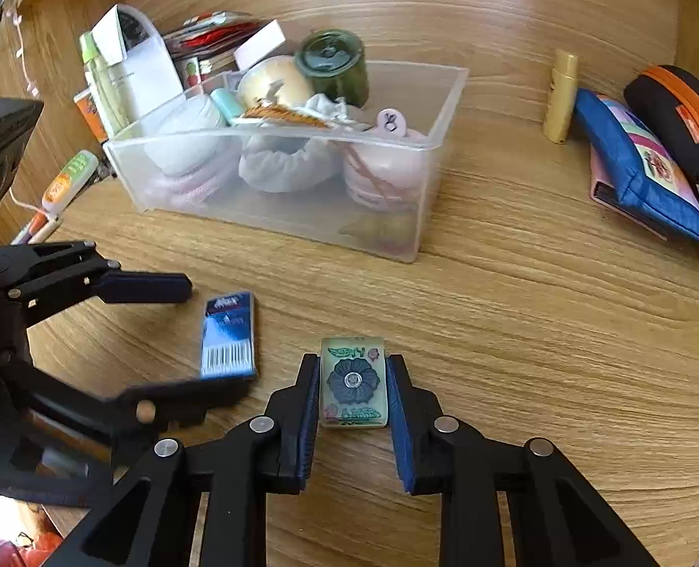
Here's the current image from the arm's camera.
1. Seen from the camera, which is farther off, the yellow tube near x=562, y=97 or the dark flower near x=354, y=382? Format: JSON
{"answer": "yellow tube"}
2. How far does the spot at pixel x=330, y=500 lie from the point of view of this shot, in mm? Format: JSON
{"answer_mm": 96}
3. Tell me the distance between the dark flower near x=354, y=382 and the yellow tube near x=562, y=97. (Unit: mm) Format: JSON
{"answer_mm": 309}
